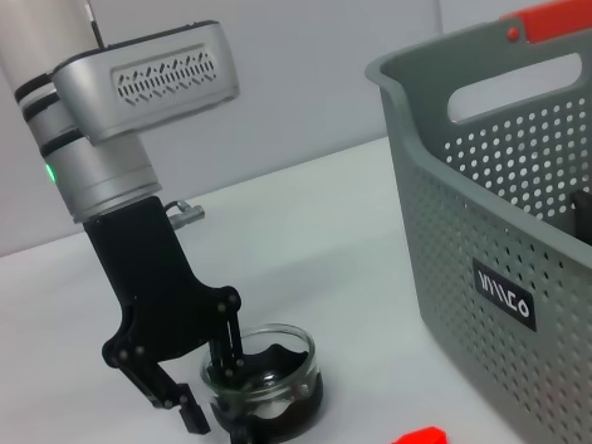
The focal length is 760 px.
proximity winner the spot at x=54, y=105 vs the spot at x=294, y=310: The spot at x=54, y=105.
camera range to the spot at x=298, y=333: 51.5 centimetres.
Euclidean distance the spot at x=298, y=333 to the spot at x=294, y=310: 12.4 centimetres.
